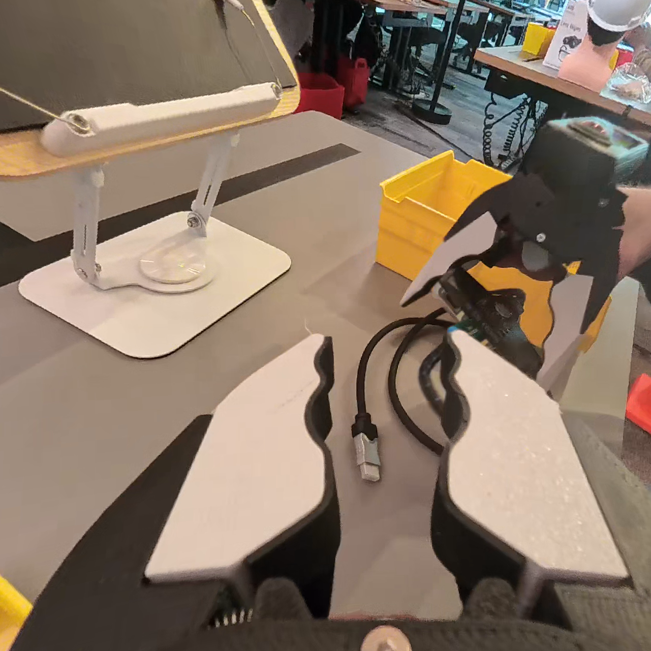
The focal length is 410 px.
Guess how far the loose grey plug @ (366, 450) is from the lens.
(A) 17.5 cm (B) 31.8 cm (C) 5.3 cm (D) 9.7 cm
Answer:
B
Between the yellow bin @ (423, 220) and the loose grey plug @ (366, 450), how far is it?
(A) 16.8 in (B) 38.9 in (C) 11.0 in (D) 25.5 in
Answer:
C
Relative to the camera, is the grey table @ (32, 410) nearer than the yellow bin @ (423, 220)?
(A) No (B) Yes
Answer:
B
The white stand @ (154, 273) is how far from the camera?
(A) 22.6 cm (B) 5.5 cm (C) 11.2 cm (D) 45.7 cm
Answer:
D
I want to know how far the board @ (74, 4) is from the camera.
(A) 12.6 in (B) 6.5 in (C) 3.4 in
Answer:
A
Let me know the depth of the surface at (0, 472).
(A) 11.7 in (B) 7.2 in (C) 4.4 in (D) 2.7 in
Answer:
A
